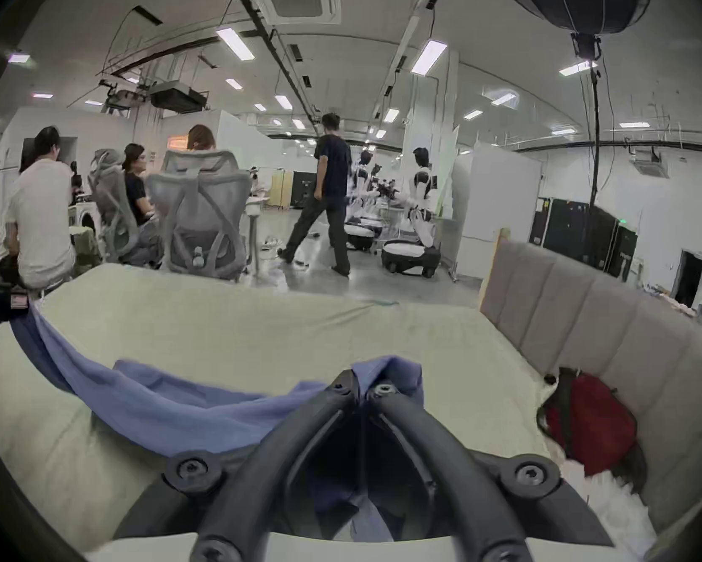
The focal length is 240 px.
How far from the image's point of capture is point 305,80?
5.506 m

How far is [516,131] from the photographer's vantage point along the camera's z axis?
5.046 meters

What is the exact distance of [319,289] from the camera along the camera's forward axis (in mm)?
2081

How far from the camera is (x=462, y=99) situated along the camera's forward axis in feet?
15.466

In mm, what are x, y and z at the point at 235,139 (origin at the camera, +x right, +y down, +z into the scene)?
(-3388, -3968, 5598)

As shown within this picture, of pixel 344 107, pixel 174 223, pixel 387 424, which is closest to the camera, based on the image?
pixel 387 424

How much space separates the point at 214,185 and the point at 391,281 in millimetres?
1962

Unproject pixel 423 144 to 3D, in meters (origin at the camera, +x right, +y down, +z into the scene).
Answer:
(1.670, -3.186, 4.821)

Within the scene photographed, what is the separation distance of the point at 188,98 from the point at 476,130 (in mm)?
7947

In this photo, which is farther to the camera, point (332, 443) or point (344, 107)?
point (344, 107)

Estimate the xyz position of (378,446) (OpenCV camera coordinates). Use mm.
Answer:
(9, 63, 77)

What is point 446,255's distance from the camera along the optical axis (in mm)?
3115

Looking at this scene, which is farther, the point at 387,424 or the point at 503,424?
the point at 503,424

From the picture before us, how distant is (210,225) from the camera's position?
0.999m

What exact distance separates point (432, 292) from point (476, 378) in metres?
1.883

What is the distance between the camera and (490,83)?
423.6cm

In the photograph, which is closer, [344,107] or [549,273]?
[549,273]

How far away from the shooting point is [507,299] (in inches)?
29.48

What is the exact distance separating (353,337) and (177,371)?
0.476 metres

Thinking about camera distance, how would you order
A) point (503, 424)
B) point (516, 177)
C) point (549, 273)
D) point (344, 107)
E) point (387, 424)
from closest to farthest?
point (387, 424), point (503, 424), point (549, 273), point (516, 177), point (344, 107)

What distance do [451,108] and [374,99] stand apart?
9.120ft

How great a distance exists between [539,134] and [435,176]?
20.515 ft

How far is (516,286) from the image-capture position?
69.9 centimetres
